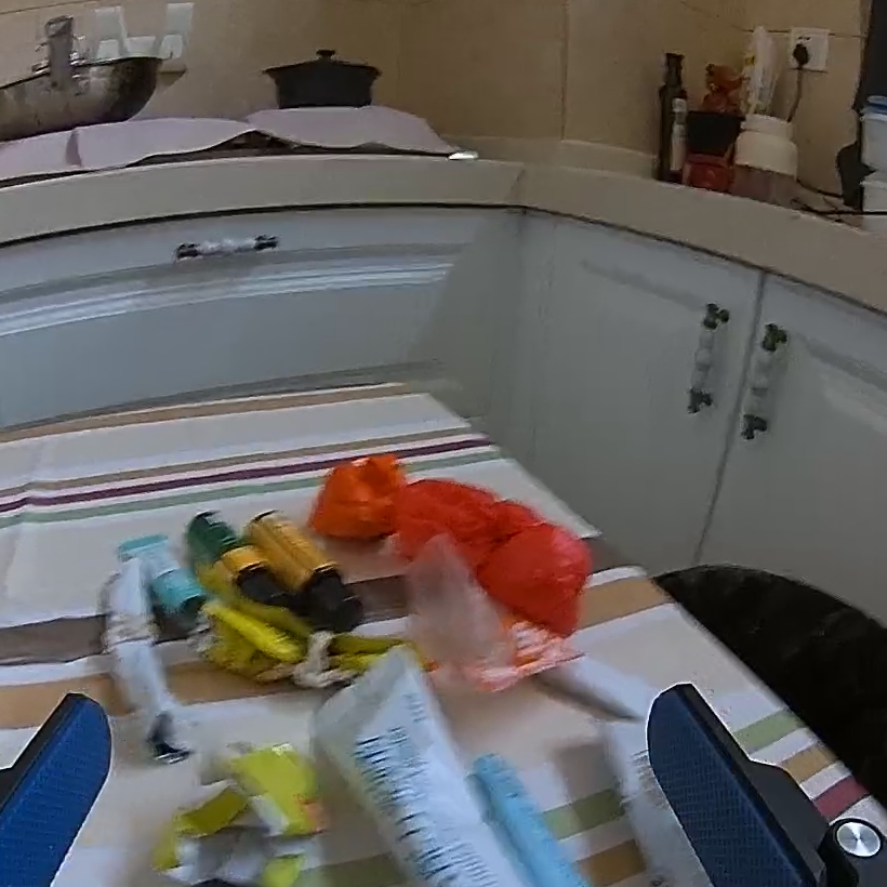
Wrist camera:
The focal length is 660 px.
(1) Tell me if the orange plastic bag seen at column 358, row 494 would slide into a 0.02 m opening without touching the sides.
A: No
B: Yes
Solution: A
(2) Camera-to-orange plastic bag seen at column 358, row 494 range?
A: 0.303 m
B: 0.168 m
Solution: A
